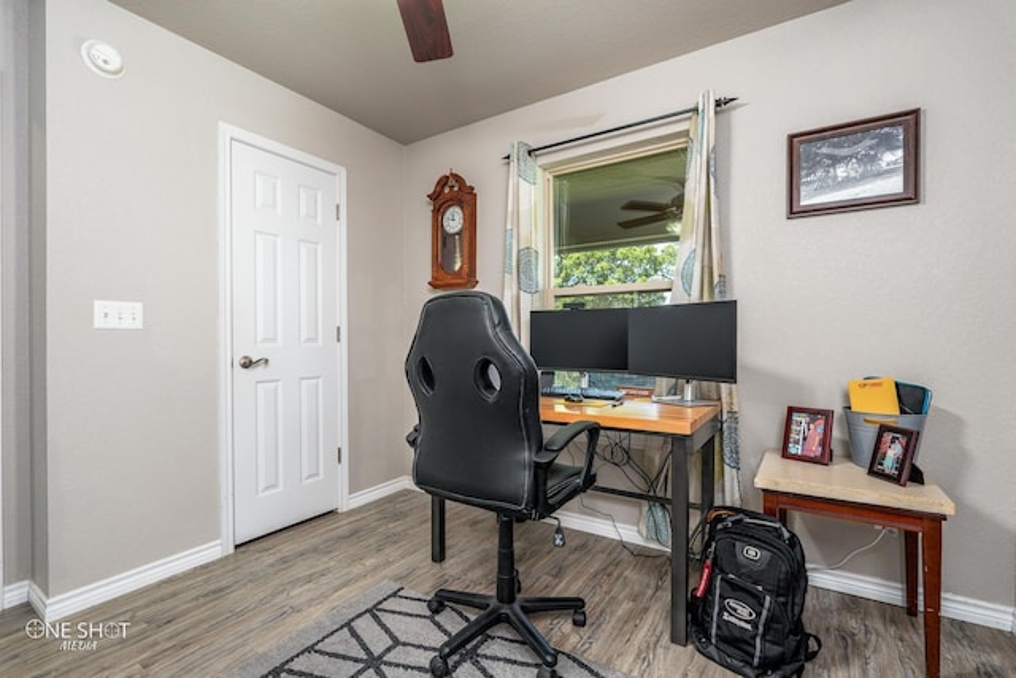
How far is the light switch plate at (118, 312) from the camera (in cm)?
200.4
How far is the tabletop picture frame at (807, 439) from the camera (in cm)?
191.2
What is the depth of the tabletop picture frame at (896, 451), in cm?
164.8
